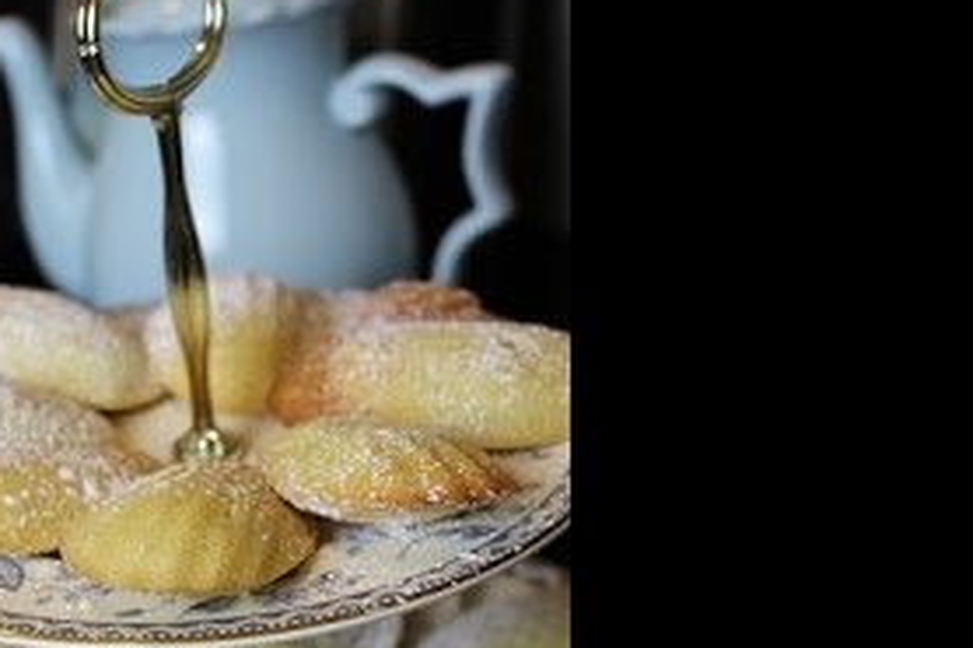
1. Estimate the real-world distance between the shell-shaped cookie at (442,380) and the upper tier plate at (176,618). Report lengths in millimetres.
112 mm
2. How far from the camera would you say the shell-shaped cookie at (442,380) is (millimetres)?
736 mm
